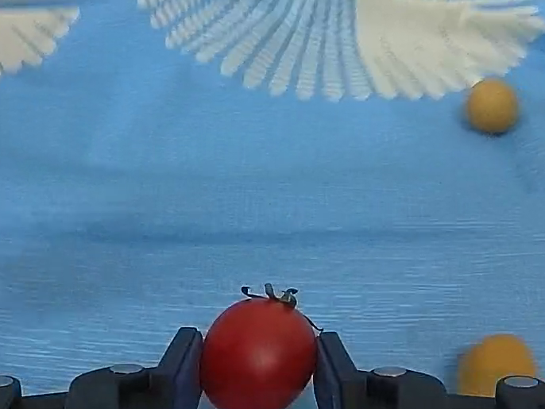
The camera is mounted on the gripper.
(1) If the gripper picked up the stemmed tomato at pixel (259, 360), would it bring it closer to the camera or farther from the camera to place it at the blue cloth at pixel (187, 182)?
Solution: farther
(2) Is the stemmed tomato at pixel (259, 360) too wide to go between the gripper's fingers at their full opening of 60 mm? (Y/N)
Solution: N
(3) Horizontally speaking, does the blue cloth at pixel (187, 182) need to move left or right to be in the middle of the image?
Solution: right
